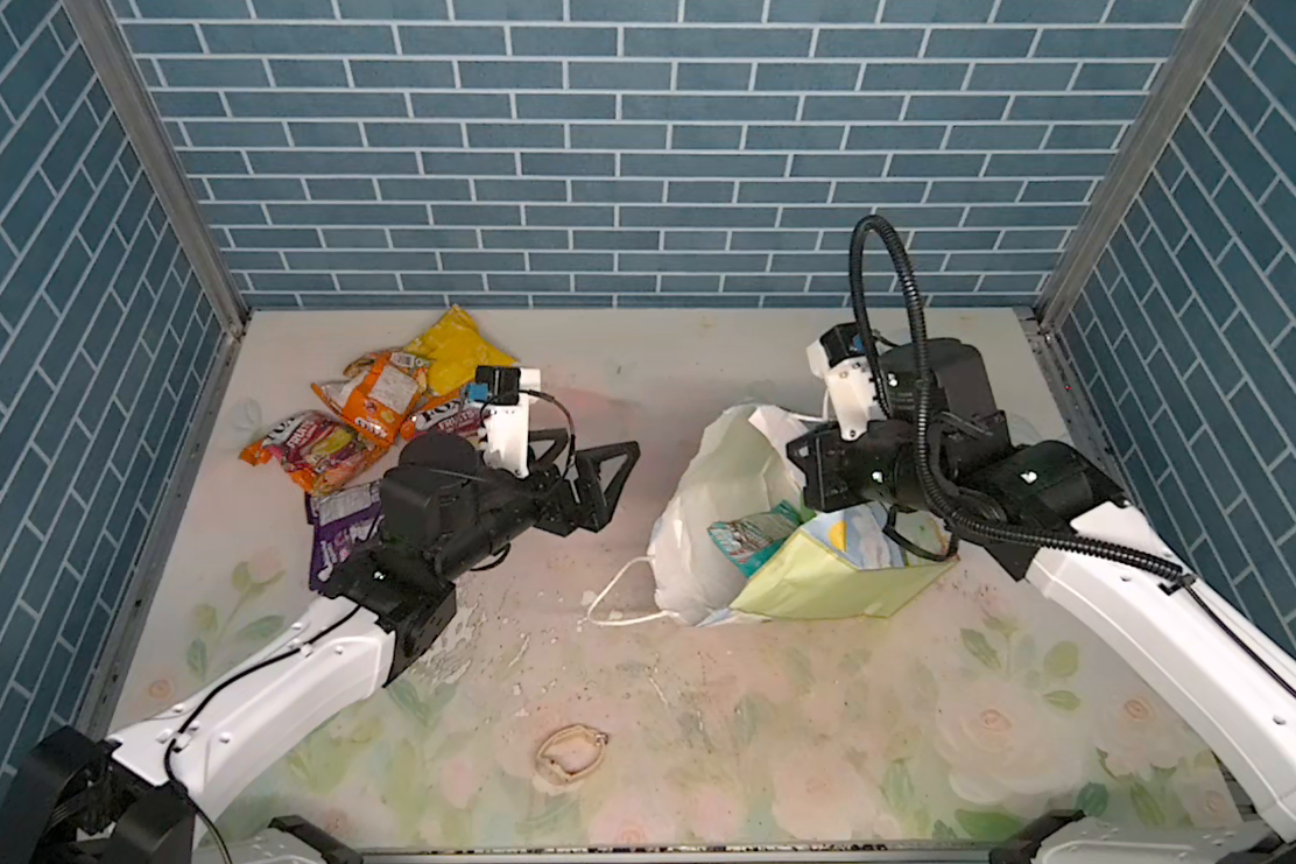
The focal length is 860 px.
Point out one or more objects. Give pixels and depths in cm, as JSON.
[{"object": "beige rubber band", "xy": [553, 774], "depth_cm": 82.0}]
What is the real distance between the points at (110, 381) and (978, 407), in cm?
92.0
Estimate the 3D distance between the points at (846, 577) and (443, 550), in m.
0.36
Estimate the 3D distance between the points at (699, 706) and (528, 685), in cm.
17.9
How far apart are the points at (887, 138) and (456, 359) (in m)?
0.62
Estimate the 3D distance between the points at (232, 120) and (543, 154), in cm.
38.0
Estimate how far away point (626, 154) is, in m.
1.08
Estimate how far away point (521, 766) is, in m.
0.84
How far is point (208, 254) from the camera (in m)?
1.18
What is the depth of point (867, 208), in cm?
115.5
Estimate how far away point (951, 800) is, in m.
0.83
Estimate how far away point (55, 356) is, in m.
0.88
